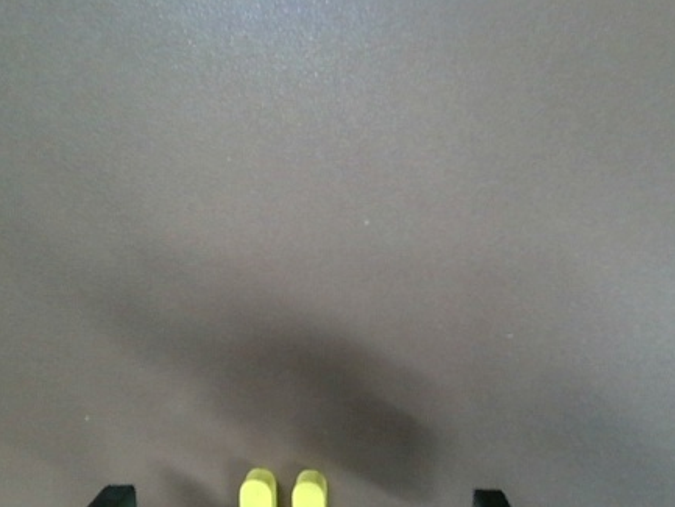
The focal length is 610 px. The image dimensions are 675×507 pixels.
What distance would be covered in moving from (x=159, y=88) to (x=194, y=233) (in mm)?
38

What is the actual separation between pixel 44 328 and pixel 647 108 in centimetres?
16.9

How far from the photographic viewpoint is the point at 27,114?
0.161m

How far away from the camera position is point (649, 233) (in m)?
0.153

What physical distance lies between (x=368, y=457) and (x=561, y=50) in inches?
4.63

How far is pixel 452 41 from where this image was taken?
15.2 centimetres

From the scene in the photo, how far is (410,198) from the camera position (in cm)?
15.6

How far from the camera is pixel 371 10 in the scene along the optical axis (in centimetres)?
15.2

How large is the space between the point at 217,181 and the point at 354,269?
0.042 m

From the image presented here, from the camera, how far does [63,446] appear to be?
17.1cm

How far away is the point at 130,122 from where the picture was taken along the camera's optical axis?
0.160 metres

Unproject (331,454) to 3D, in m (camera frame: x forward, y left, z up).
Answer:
(0.165, 0.002, -0.056)

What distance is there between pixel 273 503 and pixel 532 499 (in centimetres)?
7.2

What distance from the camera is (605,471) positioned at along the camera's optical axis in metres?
0.160

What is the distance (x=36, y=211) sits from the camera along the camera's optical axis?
16.4cm

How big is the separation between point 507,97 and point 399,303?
5.9cm

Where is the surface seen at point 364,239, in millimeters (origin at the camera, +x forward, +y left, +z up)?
(158, -7, 4)

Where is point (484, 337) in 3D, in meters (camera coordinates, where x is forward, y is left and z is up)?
(0.159, -0.039, -0.022)
